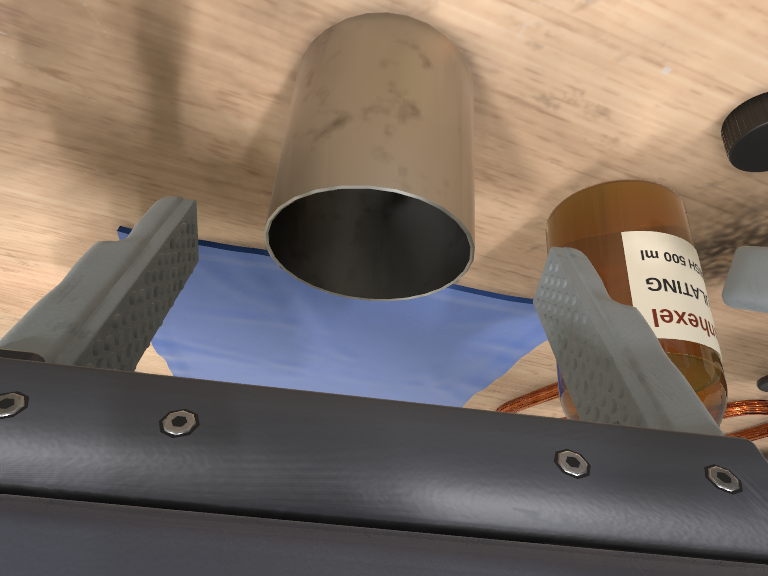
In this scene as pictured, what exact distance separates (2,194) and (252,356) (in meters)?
0.255

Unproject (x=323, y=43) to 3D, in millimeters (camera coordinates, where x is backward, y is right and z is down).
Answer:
(-212, -23, -93)

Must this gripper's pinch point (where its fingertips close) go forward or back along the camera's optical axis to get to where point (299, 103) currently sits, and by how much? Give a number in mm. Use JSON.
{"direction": "forward", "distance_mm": 41}

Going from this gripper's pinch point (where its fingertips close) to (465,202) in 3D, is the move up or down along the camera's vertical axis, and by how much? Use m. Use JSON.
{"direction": "up", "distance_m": 0.019}

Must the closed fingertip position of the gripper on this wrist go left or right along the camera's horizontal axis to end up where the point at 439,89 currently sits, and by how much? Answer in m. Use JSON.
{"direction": "right", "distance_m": 0.023}

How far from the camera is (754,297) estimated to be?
0.181 m

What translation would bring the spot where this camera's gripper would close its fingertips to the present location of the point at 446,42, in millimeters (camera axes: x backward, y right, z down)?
(-50, 27, -84)

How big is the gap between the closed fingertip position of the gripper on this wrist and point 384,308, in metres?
0.262

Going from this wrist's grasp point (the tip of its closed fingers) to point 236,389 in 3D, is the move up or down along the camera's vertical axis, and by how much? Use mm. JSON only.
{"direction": "down", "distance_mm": 24}

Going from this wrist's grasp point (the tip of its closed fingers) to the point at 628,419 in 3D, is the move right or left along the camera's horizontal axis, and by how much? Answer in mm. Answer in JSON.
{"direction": "right", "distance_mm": 51}

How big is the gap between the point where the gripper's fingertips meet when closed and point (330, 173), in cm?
3.1

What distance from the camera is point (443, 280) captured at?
0.729 ft

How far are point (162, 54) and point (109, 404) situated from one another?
0.688 ft

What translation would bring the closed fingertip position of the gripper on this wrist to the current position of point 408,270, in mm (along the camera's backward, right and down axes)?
(-74, 14, 3)

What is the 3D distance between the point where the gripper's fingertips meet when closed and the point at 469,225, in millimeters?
42

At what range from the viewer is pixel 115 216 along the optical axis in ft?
1.138

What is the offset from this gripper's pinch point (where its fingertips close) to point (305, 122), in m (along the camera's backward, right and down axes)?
(-0.030, -0.024, -0.047)

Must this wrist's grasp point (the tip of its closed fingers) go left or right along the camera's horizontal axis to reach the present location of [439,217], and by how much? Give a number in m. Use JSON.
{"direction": "right", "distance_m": 0.027}

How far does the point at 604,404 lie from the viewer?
0.118m

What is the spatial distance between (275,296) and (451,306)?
13.2 centimetres
